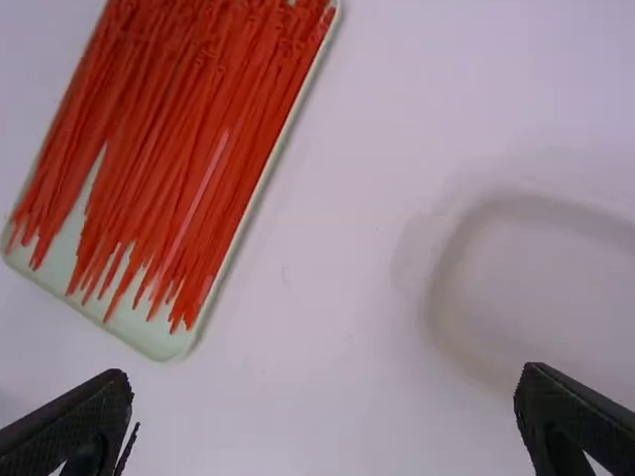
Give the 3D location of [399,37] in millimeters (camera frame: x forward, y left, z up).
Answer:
(347, -70, 172)

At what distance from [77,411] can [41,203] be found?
1.445ft

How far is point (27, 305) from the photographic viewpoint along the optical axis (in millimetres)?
425

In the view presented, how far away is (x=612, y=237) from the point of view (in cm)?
27.7

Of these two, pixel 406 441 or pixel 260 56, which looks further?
pixel 260 56

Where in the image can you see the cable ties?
(188, 131)

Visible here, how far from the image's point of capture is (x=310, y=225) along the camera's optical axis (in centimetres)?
34.7

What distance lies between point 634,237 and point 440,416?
184 millimetres

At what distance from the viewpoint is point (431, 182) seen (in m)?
0.323

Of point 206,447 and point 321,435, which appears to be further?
point 206,447

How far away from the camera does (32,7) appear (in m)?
0.481

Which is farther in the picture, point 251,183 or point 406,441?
point 251,183

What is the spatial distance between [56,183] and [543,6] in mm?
485

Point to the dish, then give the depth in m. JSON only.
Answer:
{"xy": [549, 289], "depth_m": 0.286}

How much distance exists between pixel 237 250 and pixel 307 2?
0.763 ft

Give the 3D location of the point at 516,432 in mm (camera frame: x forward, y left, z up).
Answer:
(281, -140, -137)

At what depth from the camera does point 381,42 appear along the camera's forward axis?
0.351m

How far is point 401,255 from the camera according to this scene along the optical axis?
322 mm

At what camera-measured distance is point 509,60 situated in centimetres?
31.8
